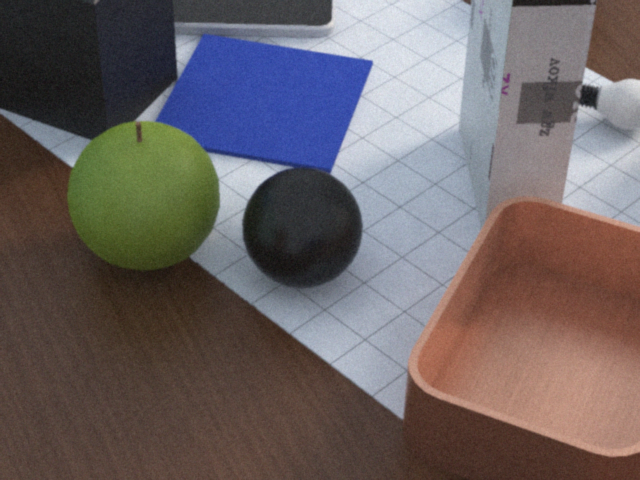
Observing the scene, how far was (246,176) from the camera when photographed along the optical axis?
746mm

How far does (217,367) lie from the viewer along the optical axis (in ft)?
2.12

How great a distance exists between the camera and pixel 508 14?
63.1 centimetres

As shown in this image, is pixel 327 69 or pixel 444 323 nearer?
pixel 444 323

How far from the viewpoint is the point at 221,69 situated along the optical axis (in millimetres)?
810

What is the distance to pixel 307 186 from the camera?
2.142 feet

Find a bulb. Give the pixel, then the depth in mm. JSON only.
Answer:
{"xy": [615, 102], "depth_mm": 765}

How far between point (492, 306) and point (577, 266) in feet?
0.15

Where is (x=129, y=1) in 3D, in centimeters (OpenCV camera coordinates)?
(-9.7, -12.1, 73.1)

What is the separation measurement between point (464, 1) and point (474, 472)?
368mm

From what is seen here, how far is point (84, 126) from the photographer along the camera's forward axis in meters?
0.76

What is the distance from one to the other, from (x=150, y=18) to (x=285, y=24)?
0.10 m

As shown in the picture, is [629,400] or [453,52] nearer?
[629,400]

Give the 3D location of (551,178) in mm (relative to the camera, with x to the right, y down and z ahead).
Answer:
(111, -30, 690)

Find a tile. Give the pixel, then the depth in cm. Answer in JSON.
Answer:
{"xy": [267, 101], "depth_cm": 78.9}

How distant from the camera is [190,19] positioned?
0.84 meters

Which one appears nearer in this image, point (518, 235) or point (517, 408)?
point (517, 408)

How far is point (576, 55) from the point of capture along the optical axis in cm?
64.2

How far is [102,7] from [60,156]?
0.09 metres
